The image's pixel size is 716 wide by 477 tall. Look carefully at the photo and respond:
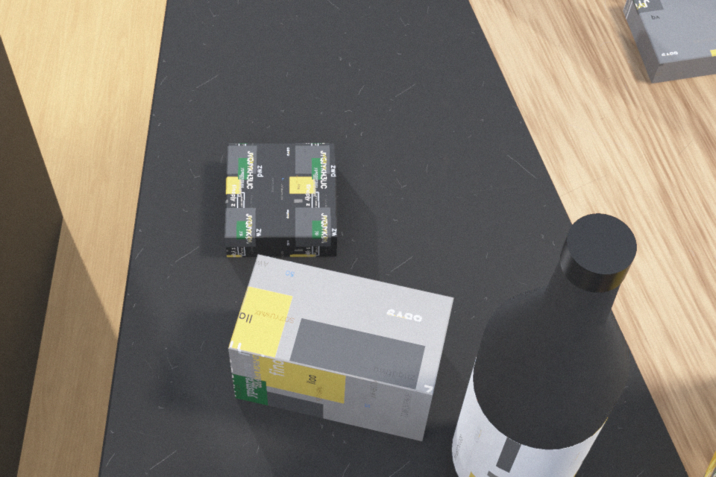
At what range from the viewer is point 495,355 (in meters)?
0.61

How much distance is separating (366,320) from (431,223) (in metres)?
0.15

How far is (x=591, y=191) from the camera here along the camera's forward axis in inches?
35.12

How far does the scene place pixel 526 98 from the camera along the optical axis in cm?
93.2

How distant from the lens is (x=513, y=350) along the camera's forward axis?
1.954ft

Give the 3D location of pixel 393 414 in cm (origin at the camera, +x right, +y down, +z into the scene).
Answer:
(2.2, 11.0, 76.4)

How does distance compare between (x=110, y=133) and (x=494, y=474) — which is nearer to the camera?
(x=494, y=474)

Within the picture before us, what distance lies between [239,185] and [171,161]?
0.234ft

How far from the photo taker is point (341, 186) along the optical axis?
2.911 feet

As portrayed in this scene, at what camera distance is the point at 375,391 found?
2.427 feet

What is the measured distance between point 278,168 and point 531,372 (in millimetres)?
323

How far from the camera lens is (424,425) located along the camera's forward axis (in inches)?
30.22

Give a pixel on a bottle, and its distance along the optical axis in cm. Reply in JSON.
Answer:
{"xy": [550, 364], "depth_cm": 58.2}

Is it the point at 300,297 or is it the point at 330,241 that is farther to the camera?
the point at 330,241

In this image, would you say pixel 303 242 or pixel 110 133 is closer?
pixel 303 242

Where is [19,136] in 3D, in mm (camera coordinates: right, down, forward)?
(-371, -112, 1338)

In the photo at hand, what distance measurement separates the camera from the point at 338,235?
0.87m

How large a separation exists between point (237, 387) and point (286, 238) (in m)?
0.11
